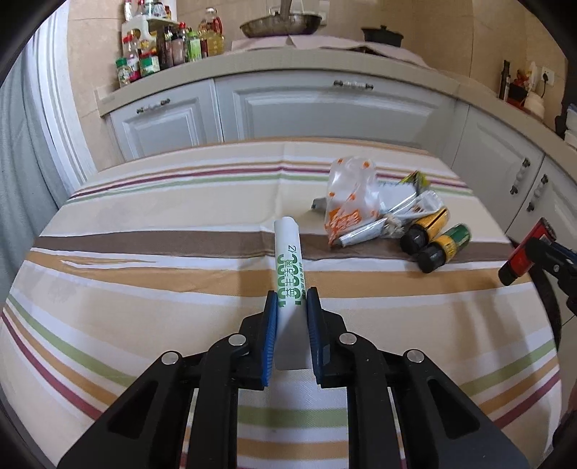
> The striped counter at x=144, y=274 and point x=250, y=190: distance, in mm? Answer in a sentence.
Measured in 3D, the distance from the striped counter at x=144, y=274 to point x=250, y=190 is 145 millimetres.
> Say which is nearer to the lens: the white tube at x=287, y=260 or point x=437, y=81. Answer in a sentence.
In the depth comparison of the white tube at x=287, y=260 and point x=437, y=81, the closer one is the white tube at x=287, y=260.
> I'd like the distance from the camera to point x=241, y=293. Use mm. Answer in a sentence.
From the lens, point x=241, y=293 is about 153 millimetres away.
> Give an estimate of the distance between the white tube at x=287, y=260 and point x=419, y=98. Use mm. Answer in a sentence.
A string stretched from the white tube at x=287, y=260 to point x=419, y=98 would measure 744 millimetres.
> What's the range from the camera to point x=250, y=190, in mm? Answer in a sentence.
The distance from the camera to point x=250, y=190 is 243 millimetres.
